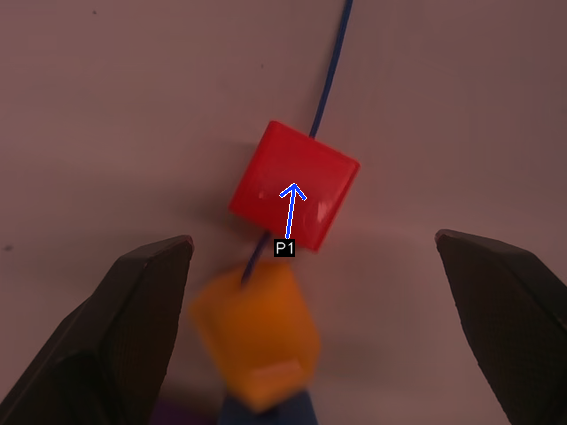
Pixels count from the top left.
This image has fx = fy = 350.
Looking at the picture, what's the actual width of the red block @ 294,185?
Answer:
Approximately 1.1 in.
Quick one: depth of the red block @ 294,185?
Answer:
Approximately 3.8 in.
